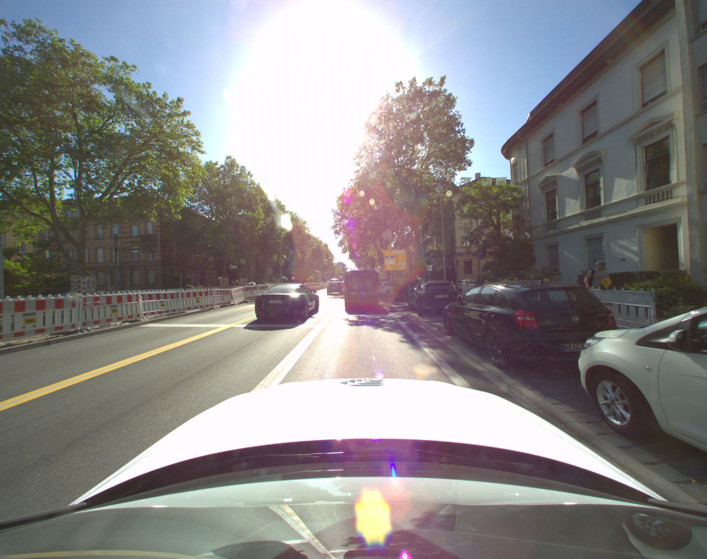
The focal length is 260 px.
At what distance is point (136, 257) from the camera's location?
39895mm

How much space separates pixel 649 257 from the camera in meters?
12.6

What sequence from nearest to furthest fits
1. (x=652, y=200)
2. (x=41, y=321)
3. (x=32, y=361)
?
(x=32, y=361)
(x=652, y=200)
(x=41, y=321)

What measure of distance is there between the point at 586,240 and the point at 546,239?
11.0ft

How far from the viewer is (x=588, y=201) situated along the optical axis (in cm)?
1559

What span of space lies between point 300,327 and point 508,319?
244 inches

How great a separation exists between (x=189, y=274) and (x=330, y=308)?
39924 millimetres

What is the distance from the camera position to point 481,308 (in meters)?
4.88

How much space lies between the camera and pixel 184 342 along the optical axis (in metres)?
6.64

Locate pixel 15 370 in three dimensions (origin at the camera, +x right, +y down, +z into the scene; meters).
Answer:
(-6.01, 1.61, 4.64)

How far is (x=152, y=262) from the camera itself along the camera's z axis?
131ft

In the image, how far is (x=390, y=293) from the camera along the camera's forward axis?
25.1 meters

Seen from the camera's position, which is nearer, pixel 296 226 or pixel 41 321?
pixel 41 321

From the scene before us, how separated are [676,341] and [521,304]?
1.98 meters

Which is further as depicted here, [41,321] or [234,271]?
[234,271]

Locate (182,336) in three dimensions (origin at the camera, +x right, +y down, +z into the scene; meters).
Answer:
(-4.96, 1.62, 7.45)

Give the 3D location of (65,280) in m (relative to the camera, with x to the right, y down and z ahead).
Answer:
(-24.73, 0.22, 22.37)

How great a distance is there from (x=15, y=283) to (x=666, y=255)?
132ft

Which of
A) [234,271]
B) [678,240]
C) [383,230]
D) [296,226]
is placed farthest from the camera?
[296,226]

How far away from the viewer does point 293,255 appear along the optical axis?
69287mm

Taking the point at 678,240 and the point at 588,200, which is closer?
the point at 678,240

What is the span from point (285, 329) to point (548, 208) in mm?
20010

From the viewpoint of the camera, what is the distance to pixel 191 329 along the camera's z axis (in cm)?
855
